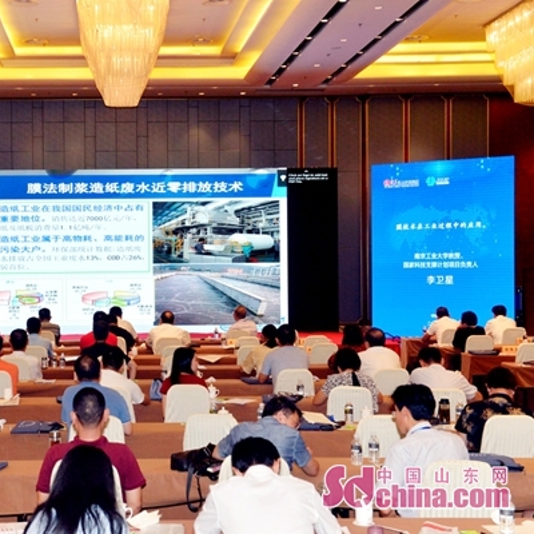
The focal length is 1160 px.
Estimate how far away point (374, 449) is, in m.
6.569
